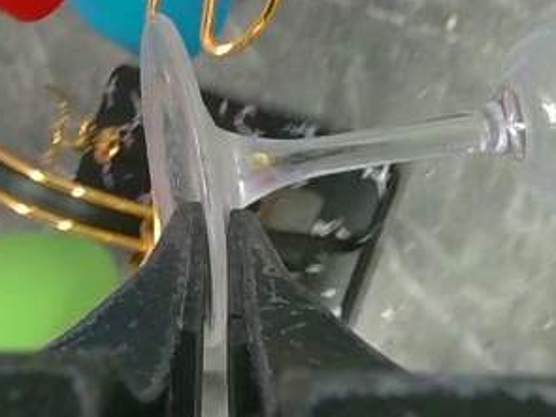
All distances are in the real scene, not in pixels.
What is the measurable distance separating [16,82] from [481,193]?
447 millimetres

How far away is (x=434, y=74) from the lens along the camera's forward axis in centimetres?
51.5

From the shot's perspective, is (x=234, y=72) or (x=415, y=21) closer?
(x=415, y=21)

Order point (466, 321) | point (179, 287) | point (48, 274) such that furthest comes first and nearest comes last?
1. point (466, 321)
2. point (48, 274)
3. point (179, 287)

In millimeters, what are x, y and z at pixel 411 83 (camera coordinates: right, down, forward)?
(94, -88, 522)

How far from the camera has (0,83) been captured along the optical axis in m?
0.698

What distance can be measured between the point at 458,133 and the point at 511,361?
342 millimetres

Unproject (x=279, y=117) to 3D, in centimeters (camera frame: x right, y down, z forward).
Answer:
(0.1, -6.8, 54.7)

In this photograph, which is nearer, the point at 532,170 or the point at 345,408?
the point at 345,408

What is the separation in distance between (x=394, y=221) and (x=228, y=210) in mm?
382

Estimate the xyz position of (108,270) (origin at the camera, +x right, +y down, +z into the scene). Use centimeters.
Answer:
(-10.6, 3.8, 45.9)

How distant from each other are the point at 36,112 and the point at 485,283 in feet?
1.397

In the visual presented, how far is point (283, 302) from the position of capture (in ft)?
0.322

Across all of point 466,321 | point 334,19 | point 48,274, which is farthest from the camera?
point 334,19

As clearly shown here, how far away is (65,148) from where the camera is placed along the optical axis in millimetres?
651

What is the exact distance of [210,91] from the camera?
0.580 m

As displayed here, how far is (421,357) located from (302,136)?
17.0 cm

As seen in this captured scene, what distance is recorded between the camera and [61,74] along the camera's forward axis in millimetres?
666

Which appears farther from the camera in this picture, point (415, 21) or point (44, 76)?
point (44, 76)

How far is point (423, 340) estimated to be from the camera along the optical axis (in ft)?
1.662

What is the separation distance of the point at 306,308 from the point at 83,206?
8.59 inches

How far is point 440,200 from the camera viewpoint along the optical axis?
508 mm

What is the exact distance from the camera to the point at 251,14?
0.580m
